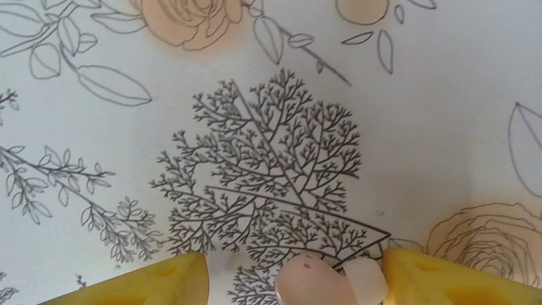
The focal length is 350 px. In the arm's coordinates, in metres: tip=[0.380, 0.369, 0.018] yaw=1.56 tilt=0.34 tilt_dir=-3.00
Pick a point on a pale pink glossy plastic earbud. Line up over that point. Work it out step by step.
Pale pink glossy plastic earbud: at (322, 297)
Spot straight below the gripper: (294, 268)
Gap right in the picture: about 0.007 m
Gap up in the picture: about -0.004 m
Picture right, in the arm's axes = (cos(yaw), sin(yaw)) = (cos(1.56), sin(1.56)) = (0.011, 1.000)
Picture up, in the arm's axes = (-sin(yaw), cos(yaw)) = (-1.000, 0.011)
Move = gap right * picture right + gap up * picture up = 0.007 * (0.011, 1.000) + (-0.004) * (-1.000, 0.011) = (0.004, 0.007) m
Target = tip + move = (0.380, 0.369) + (0.004, 0.007) = (0.384, 0.376) m
Length of the move = sqrt(0.004^2 + 0.007^2) = 0.008 m
Lined up before moving (within 0.02 m)? 0.008 < 0.02, so yes
